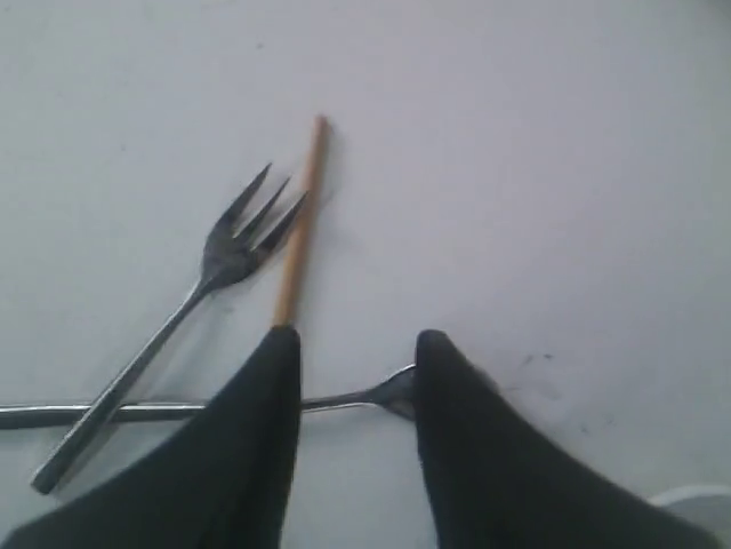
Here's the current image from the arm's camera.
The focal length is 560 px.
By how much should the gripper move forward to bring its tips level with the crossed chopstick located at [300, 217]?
Around 11.5 centimetres to go.
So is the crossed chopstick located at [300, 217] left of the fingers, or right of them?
Confirmed: left.
